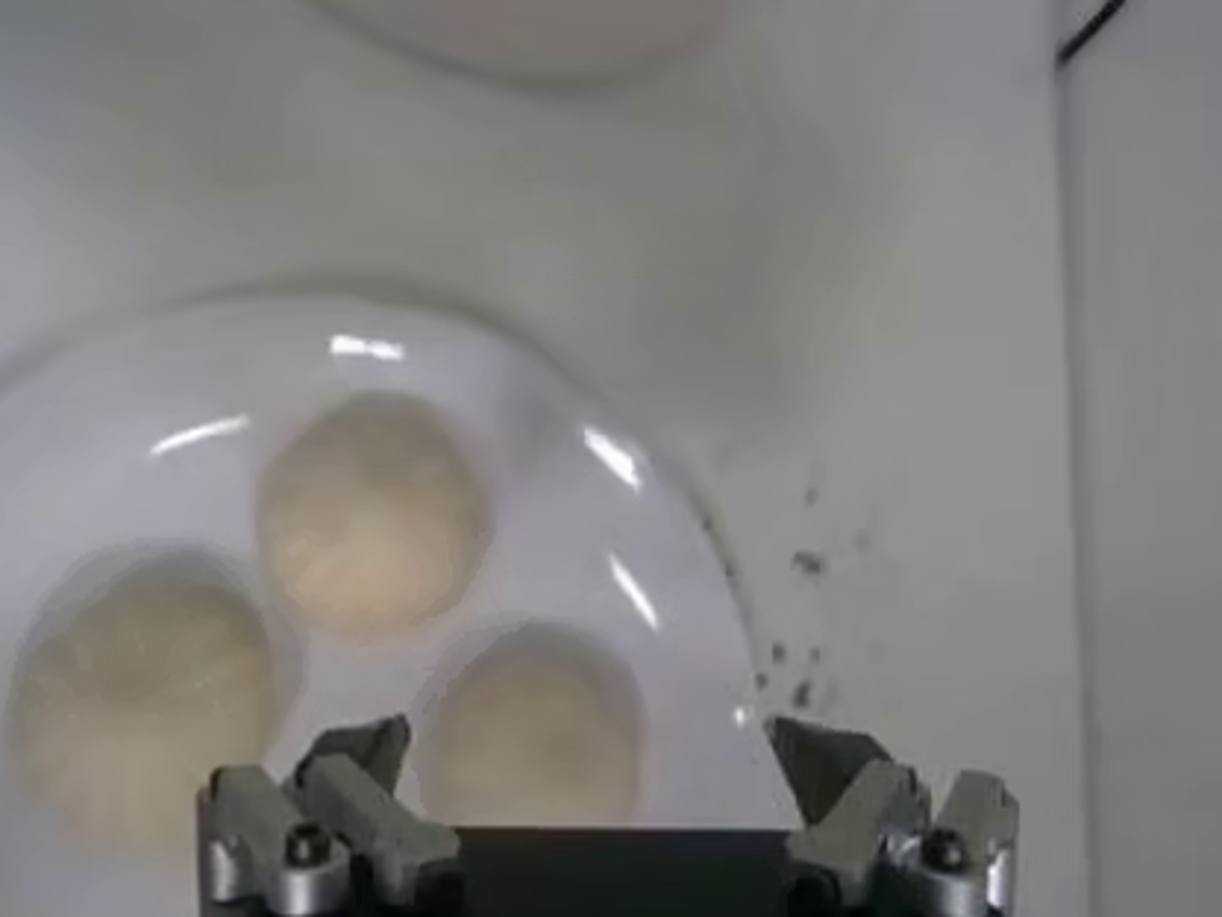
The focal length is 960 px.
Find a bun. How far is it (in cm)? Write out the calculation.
Location: (365, 512)
Edges: (277, 584), (462, 460)
Size in the image = √((462 − 277)² + (584 − 460)²) = 223 px
Real size ≈ 7.9 cm
Distance = focal length × real size / size in the image = 960 × 7.9 / 223 = 34.0 cm
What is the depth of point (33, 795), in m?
0.309
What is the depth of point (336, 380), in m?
0.344
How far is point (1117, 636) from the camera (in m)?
0.418
